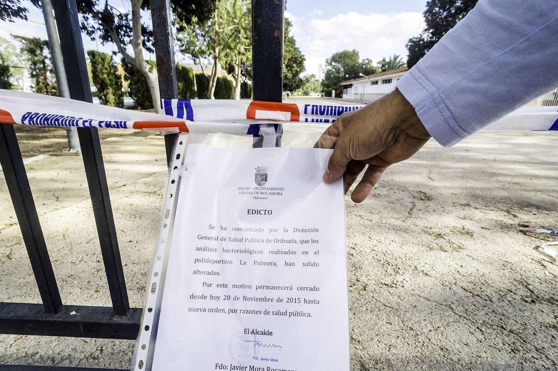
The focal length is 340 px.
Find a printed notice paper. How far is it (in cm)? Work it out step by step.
Position in the image: (256, 264)
Opposite edges: (246, 369), (266, 149)
Size in the image = √((266 - 246)² + (369 - 149)²) = 221 px
Physical size ≈ 26.0 cm
Depth = focal length · physical size / size in the image = 340 · 26.0 / 221 = 40.0 cm
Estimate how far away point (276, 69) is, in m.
0.426
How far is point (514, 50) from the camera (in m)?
0.381
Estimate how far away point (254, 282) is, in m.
0.400
